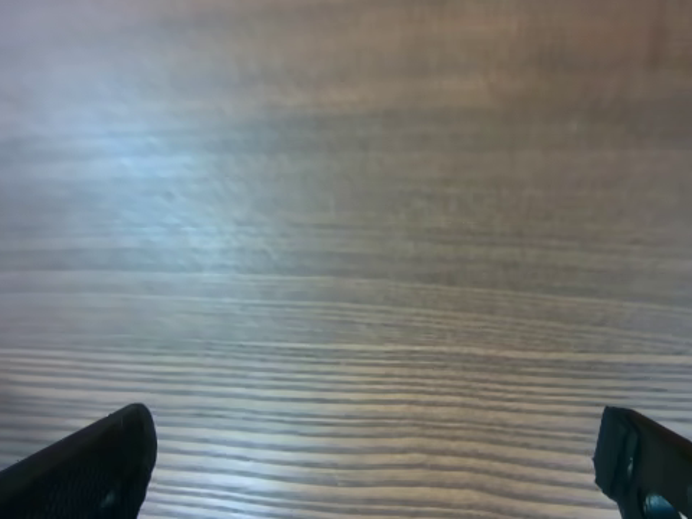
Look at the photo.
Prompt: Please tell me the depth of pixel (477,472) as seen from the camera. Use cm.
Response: 22.6

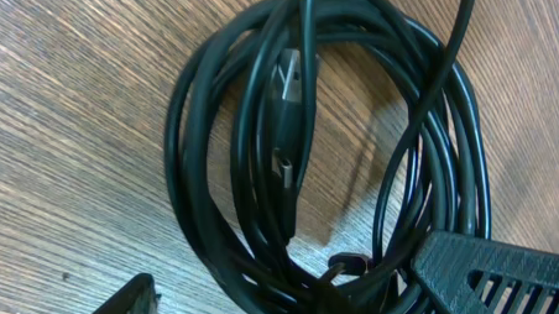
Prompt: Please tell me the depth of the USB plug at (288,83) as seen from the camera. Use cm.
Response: 12.0

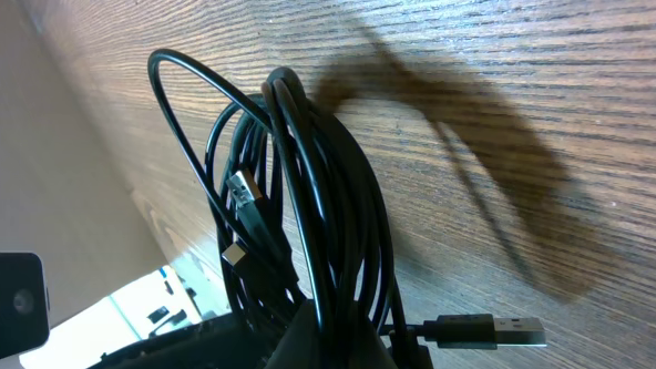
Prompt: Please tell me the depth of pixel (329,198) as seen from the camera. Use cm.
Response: 8.4

